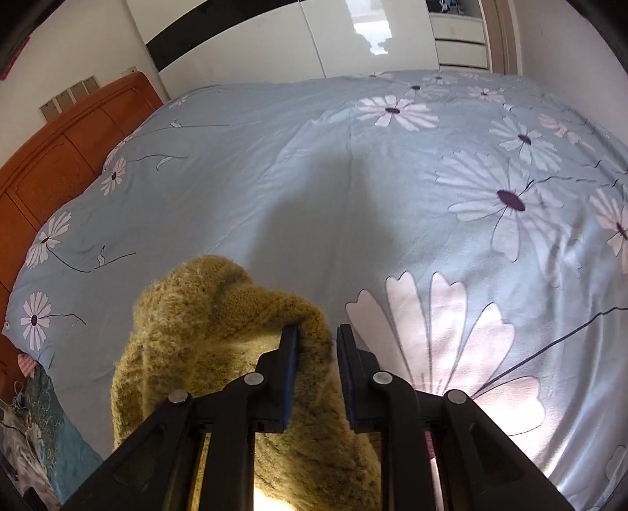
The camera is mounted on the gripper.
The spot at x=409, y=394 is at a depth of 66 millimeters.
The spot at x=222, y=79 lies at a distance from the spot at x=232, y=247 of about 1440 millimeters.
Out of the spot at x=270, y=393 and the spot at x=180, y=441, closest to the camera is the spot at x=180, y=441.
